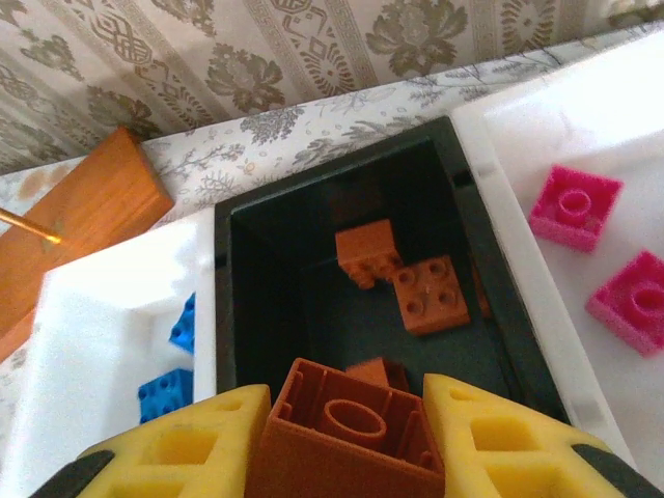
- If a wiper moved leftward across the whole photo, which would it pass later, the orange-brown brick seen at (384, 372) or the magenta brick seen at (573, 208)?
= the orange-brown brick
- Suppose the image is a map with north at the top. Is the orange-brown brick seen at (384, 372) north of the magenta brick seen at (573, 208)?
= no
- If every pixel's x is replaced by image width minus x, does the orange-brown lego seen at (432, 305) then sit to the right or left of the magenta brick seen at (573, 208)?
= right
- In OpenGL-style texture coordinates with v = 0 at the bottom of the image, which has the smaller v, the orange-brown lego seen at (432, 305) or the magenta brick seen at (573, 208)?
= the orange-brown lego
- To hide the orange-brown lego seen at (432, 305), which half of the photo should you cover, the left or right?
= right
